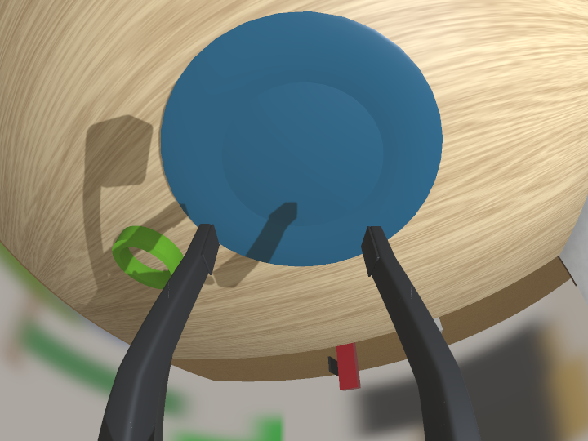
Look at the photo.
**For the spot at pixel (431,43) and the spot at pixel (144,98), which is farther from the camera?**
The spot at pixel (144,98), I'd say.

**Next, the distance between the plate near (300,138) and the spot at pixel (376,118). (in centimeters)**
6.1 centimeters or so.

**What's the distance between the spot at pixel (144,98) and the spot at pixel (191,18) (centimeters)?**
Estimated: 7.5 centimeters.

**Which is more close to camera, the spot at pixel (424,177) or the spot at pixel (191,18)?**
The spot at pixel (191,18) is closer.

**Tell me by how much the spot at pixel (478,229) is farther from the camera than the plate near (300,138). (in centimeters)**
7.2 centimeters more distance.

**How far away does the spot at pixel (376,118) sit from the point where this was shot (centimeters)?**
16.0 centimeters from the camera.

